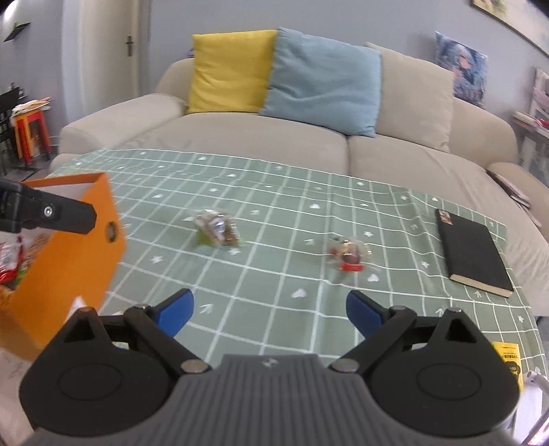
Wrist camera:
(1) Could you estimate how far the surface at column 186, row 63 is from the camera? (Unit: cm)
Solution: Roughly 105.5 cm from the viewpoint.
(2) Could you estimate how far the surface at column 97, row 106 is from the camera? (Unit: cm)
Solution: Roughly 185.8 cm from the viewpoint.
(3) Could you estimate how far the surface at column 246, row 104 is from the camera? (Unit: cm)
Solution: Roughly 95.4 cm from the viewpoint.
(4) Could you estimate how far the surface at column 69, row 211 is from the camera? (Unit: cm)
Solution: Roughly 9.3 cm from the viewpoint.
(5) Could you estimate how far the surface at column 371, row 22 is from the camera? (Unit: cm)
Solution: Roughly 86.6 cm from the viewpoint.
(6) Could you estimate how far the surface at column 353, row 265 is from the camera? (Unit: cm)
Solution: Roughly 30.4 cm from the viewpoint.
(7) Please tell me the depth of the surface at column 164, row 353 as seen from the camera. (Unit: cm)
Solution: I'd estimate 6.0 cm.
